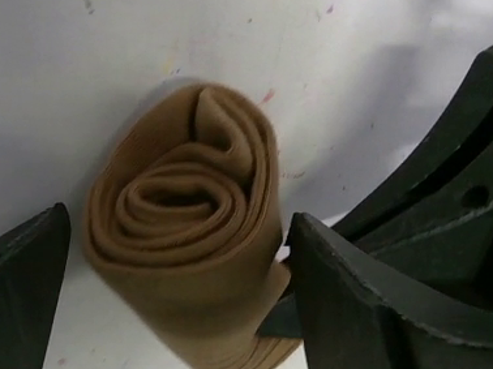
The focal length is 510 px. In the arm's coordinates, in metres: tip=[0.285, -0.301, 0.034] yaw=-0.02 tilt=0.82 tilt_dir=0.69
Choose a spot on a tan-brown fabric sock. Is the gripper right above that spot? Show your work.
Tan-brown fabric sock: at (183, 217)
Spot straight below the gripper: (177, 221)
Error right in the image: about 0.001 m
Error up in the image: about 0.002 m
Image right, in the arm's axes = (cos(yaw), sin(yaw)) = (cos(-0.02), sin(-0.02)) = (1.000, -0.020)
Image up, in the arm's axes = (-sin(yaw), cos(yaw)) = (0.020, 1.000)
Move = error right * image right + error up * image up = 0.001 * (1.000, -0.020) + 0.002 * (0.020, 1.000) = (0.001, 0.002) m
Target = tip + move = (0.285, -0.301) + (0.001, 0.002) = (0.286, -0.299) m
Length of the move = sqrt(0.001^2 + 0.002^2) = 0.002 m
Lined up (within 0.02 m)? 0.002 < 0.02, so yes
